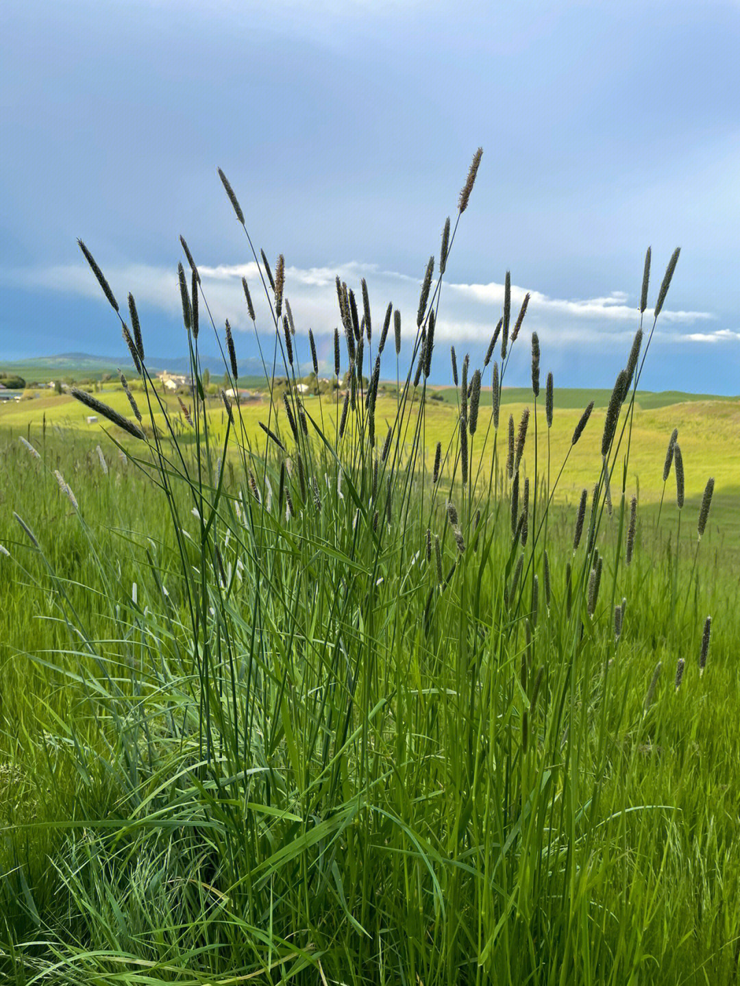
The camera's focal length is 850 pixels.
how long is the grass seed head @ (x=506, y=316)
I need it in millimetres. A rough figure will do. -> Measured along its longest side, the grass seed head @ (x=506, y=316) is about 80 mm.
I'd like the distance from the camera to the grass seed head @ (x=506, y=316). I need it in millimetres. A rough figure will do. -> From where the picture was taken, the grass seed head @ (x=506, y=316) is about 729 mm away.
